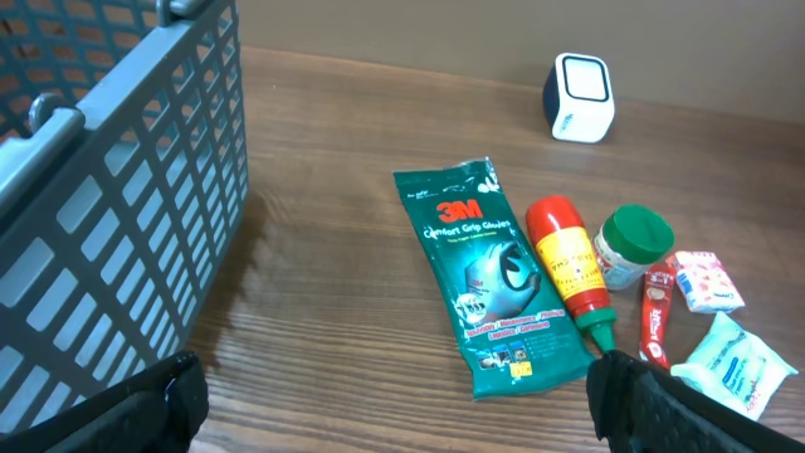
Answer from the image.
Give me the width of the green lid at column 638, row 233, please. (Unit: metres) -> 0.063
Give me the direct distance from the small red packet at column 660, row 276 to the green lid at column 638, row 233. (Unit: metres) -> 0.101
